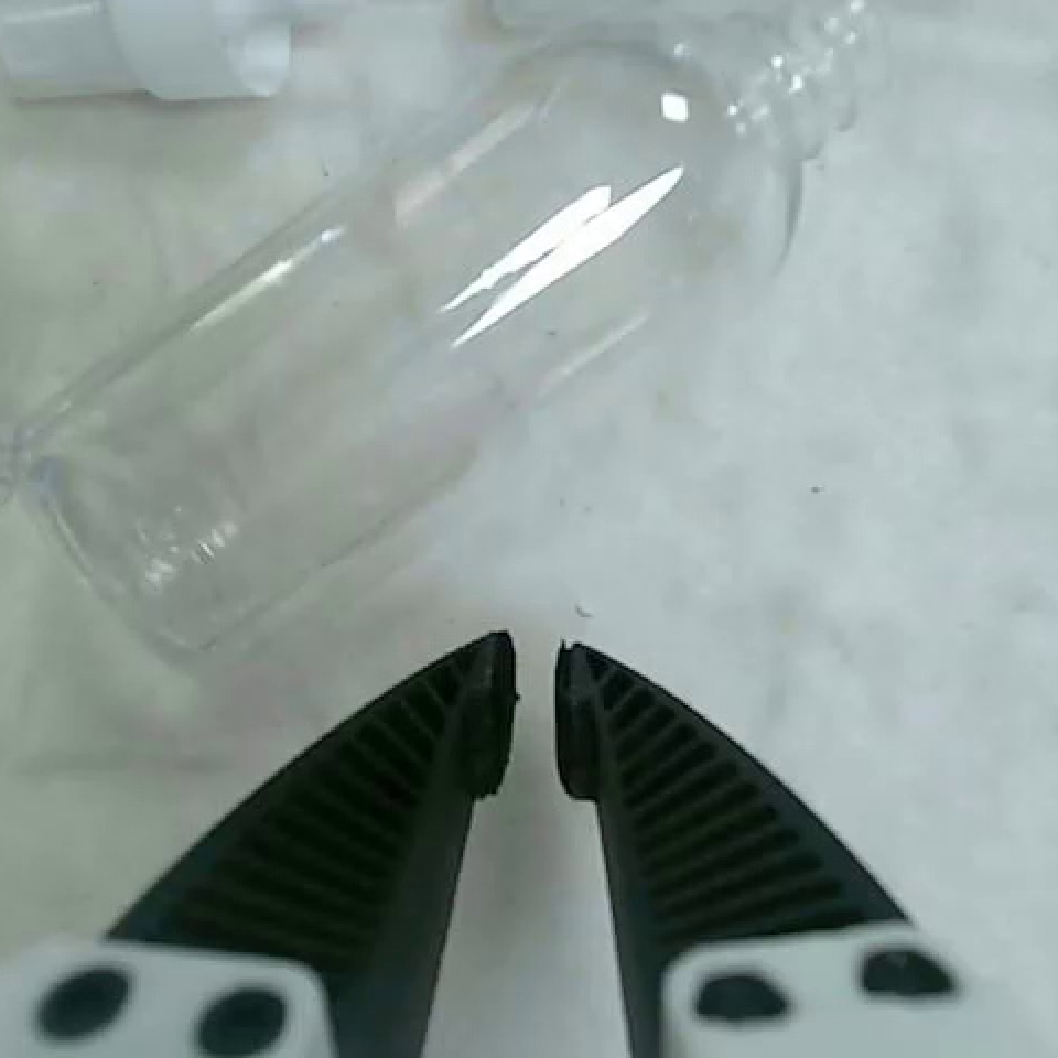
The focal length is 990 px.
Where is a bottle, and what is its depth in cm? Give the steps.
Location: (270, 402)
Edge pixels: (368, 174), (517, 408)
Size in pixels = sqrt((517 - 368)^2 + (408 - 174)^2) = 277 px
Actual size ≈ 5.3 cm
Distance from the camera = focal length * actual size / size in pixels = 990 * 5.3 / 277 = 18.9 cm
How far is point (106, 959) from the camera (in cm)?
7.5
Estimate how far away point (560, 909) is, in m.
0.18
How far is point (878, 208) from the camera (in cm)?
19.5
